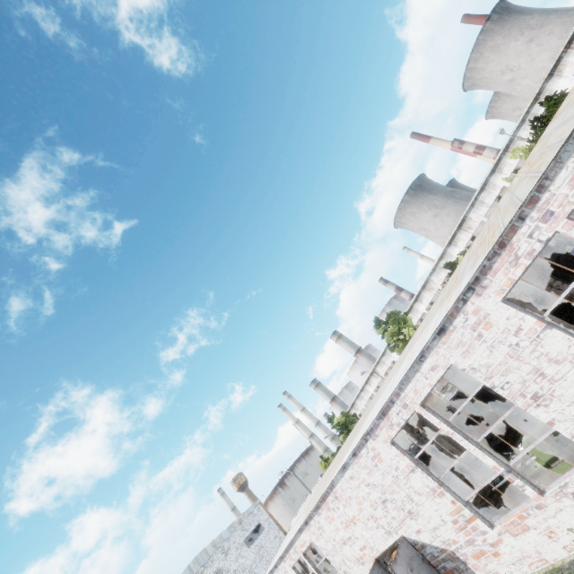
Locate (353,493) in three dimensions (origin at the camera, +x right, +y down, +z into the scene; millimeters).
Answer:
(2545, 7873, 10930)

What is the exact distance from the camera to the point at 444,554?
9016 mm

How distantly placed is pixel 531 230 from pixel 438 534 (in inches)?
371

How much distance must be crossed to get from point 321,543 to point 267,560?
30.9 m

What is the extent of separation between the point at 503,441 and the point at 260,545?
36.1 meters

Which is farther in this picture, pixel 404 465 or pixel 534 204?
pixel 404 465

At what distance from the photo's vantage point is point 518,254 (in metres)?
6.03

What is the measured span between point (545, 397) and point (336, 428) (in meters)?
30.7

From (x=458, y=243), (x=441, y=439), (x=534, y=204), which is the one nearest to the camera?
(x=534, y=204)

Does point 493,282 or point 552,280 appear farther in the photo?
point 552,280

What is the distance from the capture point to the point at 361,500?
10734 millimetres

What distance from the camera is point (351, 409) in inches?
2126

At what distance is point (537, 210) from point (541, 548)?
829cm

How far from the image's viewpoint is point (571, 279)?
14.4 m

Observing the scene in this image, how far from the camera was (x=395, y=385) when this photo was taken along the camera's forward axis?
871 cm

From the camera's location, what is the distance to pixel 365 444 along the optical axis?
997 cm

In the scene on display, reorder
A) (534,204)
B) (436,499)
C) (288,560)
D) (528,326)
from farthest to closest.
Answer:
(288,560)
(436,499)
(528,326)
(534,204)

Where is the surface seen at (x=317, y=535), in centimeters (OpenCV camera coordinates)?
(141, 1135, 1309)

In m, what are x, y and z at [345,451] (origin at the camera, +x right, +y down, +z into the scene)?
(2.66, 7.45, 12.99)

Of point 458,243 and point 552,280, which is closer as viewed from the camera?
point 552,280

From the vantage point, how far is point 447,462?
17844 mm

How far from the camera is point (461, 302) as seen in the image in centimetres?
695

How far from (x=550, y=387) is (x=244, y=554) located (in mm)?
42944
